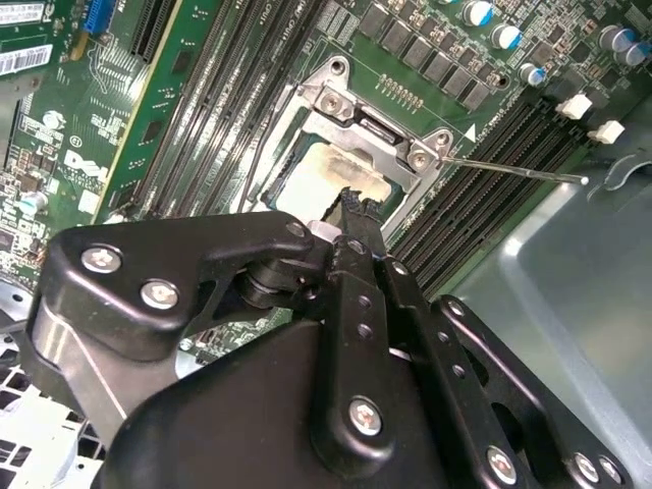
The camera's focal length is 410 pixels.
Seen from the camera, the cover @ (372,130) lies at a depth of 172 millimeters.
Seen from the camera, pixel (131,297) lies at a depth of 66 millimeters.
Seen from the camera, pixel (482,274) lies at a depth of 214 millimeters.
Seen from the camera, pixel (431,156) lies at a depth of 180 millimeters.
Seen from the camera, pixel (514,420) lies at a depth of 96 millimeters.
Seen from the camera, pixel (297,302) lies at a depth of 113 millimeters.
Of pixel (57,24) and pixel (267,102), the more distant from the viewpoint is pixel (267,102).
